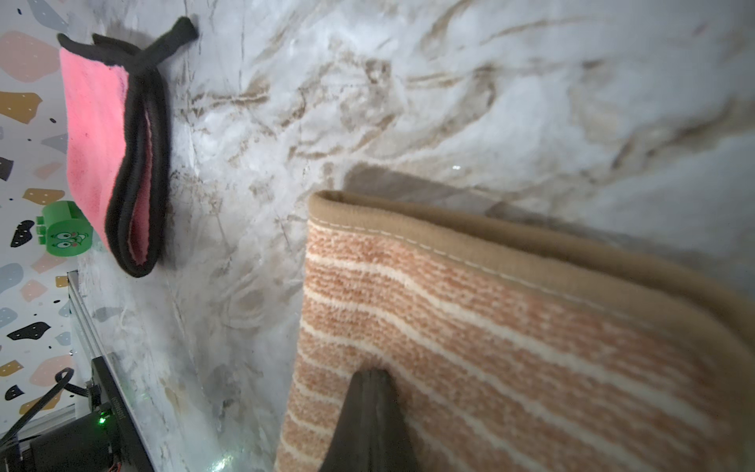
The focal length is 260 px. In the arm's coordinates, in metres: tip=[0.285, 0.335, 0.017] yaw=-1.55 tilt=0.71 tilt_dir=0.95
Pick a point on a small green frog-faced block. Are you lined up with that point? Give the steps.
Small green frog-faced block: pixel (67, 231)
Spot straight below the gripper: (379, 380)
Offset right in the picture ≈ -0.432 m
Offset up in the picture ≈ 0.039 m
Picture right, in the arm's axes = (cos(yaw), sin(yaw)) = (cos(-1.55), sin(-1.55)) = (0.021, -1.000)
Picture up, in the arm's axes = (-sin(yaw), cos(yaw)) = (1.000, 0.021)
Move = offset right · picture right + offset up · picture up = -0.432 · (0.021, -1.000) + 0.039 · (1.000, 0.021) = (0.030, 0.433) m
New position = tip + move = (0.285, 0.335) + (0.030, 0.433) = (0.315, 0.768) m
Distance to move = √(0.030² + 0.433²) = 0.434 m
Lined up (within 0.02 m)? 0.434 ≥ 0.02, so no
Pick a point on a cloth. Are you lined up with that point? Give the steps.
Cloth: pixel (119, 143)
Spot straight below the gripper: (379, 380)
Offset right in the picture ≈ -0.203 m
Offset up in the picture ≈ 0.104 m
Picture right, in the arm's axes = (cos(yaw), sin(yaw)) = (cos(-1.55), sin(-1.55)) = (0.021, -1.000)
Picture up, in the arm's axes = (-sin(yaw), cos(yaw)) = (1.000, 0.021)
Move = offset right · picture right + offset up · picture up = -0.203 · (0.021, -1.000) + 0.104 · (1.000, 0.021) = (0.100, 0.205) m
New position = tip + move = (0.285, 0.335) + (0.100, 0.205) = (0.385, 0.540) m
Distance to move = √(0.100² + 0.205²) = 0.228 m
Lined up (within 0.02 m)? 0.228 ≥ 0.02, so no
